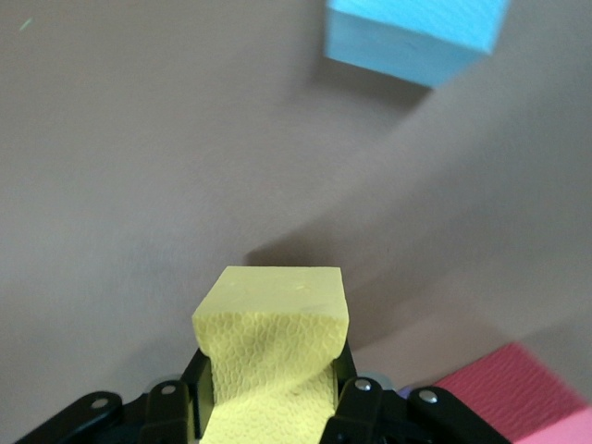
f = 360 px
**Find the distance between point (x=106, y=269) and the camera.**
212 millimeters

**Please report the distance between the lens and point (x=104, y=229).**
209 millimeters

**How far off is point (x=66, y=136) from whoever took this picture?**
202 millimeters

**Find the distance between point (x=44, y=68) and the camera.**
197 millimeters

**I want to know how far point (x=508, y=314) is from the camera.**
202 millimeters

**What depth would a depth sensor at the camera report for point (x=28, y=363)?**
225 millimeters

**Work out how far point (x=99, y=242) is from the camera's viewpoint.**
210 millimeters

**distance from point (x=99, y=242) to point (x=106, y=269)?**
17 millimeters

